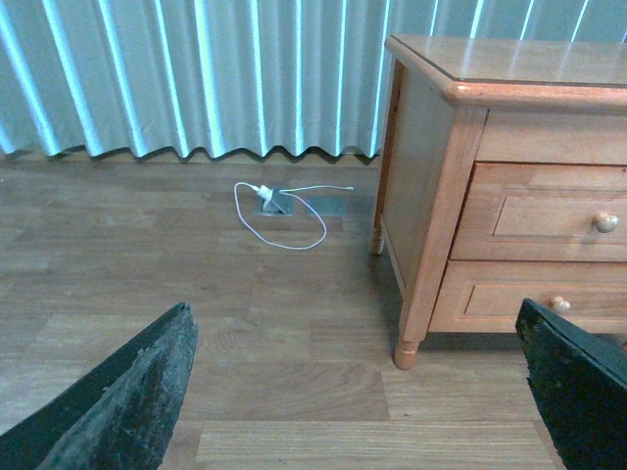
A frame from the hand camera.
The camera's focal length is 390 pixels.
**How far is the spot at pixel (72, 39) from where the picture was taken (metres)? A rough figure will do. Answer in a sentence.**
The distance between the lens and the spot at pixel (72, 39) is 1.20 m.

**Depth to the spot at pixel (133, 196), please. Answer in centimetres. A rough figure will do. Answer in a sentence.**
The spot at pixel (133, 196) is at a depth of 122 cm.

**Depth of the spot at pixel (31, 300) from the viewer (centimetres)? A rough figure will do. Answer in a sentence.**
Along the camera's viewing axis, the spot at pixel (31, 300) is 84 cm out.

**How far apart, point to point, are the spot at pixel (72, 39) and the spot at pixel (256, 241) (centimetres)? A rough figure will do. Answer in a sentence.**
The vector from the spot at pixel (72, 39) to the spot at pixel (256, 241) has a length of 88 cm.

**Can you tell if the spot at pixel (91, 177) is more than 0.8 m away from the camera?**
Yes

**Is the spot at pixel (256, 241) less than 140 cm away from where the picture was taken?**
Yes

